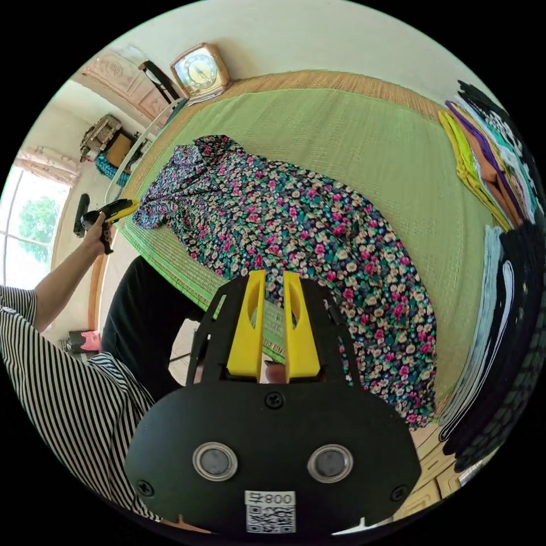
whats closer to the camera point (360, 322) or point (318, 300)
1: point (318, 300) 2: point (360, 322)
1
i need the depth for point (227, 181)
1: 0.265 m 2: 0.128 m 3: 0.547 m 4: 1.130 m
1
Depth to point (330, 359), please.
1: 0.062 m 2: 0.031 m
1
